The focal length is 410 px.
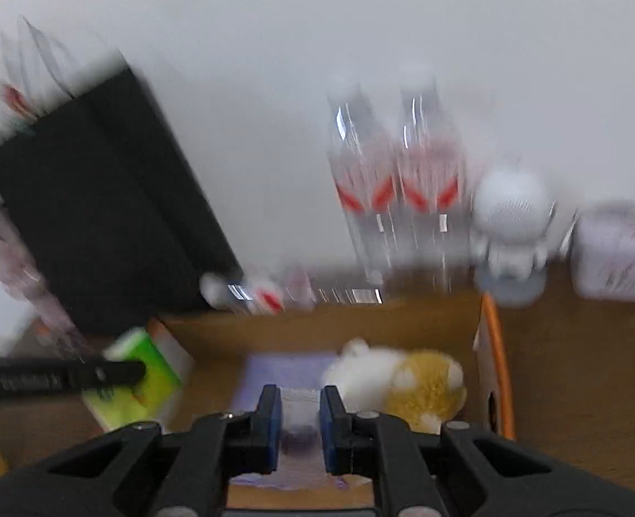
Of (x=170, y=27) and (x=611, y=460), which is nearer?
(x=611, y=460)

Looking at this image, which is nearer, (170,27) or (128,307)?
(170,27)

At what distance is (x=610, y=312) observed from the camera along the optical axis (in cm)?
33.7

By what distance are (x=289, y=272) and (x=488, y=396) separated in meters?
0.243

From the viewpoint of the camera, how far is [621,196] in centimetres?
35.7

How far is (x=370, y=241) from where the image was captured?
1.406ft

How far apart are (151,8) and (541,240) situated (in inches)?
18.32

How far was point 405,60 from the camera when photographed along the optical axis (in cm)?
34.1

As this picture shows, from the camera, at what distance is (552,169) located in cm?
36.9

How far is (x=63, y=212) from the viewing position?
407 millimetres

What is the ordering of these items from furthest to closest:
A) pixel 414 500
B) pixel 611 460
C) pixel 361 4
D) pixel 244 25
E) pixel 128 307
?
pixel 128 307, pixel 244 25, pixel 361 4, pixel 611 460, pixel 414 500

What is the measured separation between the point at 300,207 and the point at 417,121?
7.22 inches

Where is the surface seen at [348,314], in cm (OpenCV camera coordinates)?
(2.7, 4.8, 35.5)

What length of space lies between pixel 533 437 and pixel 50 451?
0.513m

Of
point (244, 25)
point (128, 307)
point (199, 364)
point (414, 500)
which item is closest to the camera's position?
point (414, 500)

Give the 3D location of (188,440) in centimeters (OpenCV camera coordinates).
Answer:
(-2.7, 3.7, 7.7)

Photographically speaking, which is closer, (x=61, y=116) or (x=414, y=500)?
(x=414, y=500)

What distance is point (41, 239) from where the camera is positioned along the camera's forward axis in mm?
454

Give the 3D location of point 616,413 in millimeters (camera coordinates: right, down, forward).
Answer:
(249, 120, 259)

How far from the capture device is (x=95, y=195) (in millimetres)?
373

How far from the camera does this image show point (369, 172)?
14.50 inches

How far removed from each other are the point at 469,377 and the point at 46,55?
59.3cm

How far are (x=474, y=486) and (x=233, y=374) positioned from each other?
37.4 cm
